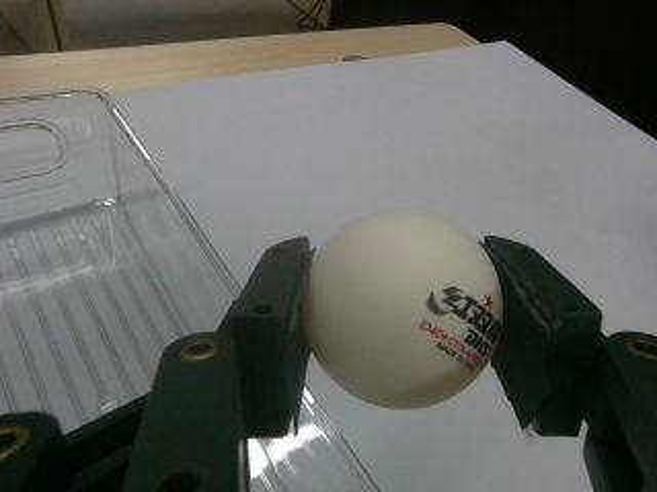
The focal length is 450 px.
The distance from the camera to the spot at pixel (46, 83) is fourteen inches.
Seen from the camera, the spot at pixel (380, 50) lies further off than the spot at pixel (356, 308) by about nineteen inches.
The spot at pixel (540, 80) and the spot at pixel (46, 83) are twenty-one inches apart.
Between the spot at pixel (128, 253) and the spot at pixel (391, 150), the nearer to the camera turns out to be the spot at pixel (128, 253).
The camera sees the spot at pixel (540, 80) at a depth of twenty-one inches.
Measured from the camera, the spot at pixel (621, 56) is thirty-two inches away.
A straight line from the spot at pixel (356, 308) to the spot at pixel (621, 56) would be thirty-nine inches long.
